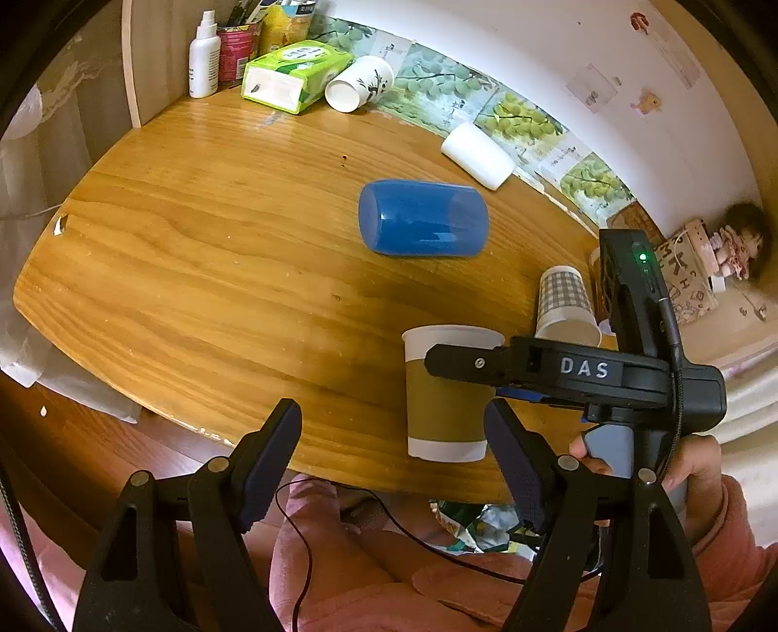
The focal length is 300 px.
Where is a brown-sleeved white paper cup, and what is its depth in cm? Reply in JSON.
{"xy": [448, 394], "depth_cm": 16.6}
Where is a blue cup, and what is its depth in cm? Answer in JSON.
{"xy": [423, 224], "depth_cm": 22.0}
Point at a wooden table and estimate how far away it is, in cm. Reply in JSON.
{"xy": [204, 272], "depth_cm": 19.5}
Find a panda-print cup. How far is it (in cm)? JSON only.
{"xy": [360, 82], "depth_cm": 28.2}
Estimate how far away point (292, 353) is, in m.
0.201
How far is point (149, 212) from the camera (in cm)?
19.0
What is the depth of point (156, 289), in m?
0.176
